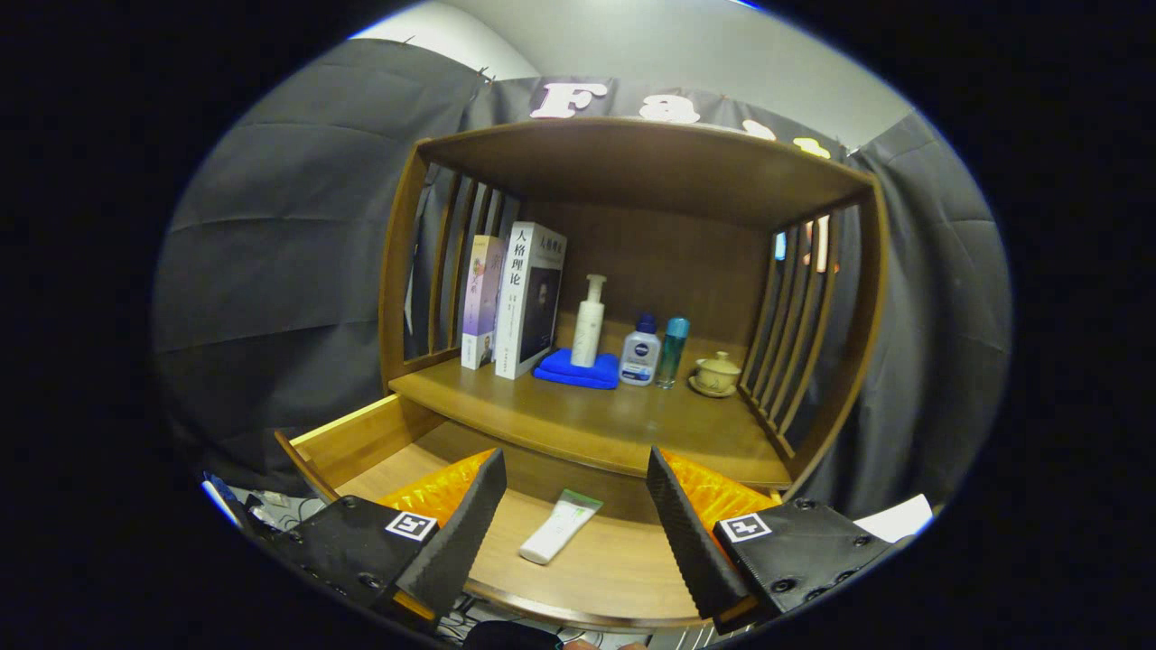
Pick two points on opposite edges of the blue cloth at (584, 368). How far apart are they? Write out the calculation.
True span ≈ 12.2 cm
Edge pixels: (540, 364), (617, 372)
Apparent span = √((617 − 540)² + (372 − 364)²) = 77 px
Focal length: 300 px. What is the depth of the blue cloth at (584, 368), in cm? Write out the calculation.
Distance from the camera = focal length × true span ÷ apparent span = 300 × 12.2 ÷ 77 = 47.5 cm
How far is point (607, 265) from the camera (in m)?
0.56
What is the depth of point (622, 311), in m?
0.57
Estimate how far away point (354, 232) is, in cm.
62.3
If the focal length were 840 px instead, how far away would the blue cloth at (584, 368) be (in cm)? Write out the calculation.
Distance from the camera = focal length × true span ÷ apparent span = 840 × 12.2 ÷ 77 = 133.1 cm
